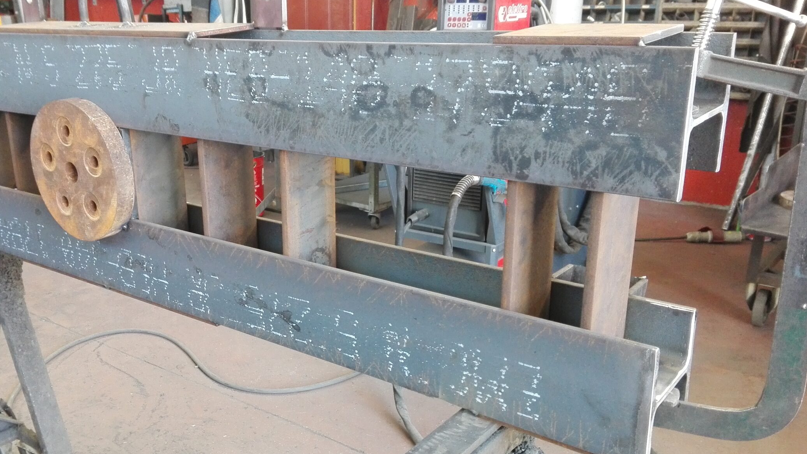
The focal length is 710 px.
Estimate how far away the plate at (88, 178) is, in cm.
122.1
